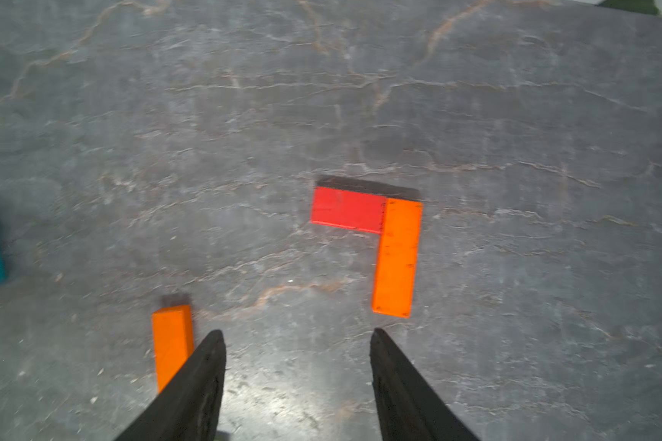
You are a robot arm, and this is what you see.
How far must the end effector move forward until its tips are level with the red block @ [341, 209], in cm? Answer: 14 centimetres
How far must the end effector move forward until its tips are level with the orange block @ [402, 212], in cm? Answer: 13 centimetres
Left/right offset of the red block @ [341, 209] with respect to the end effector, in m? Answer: right 0.04 metres
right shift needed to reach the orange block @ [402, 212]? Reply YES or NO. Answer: YES
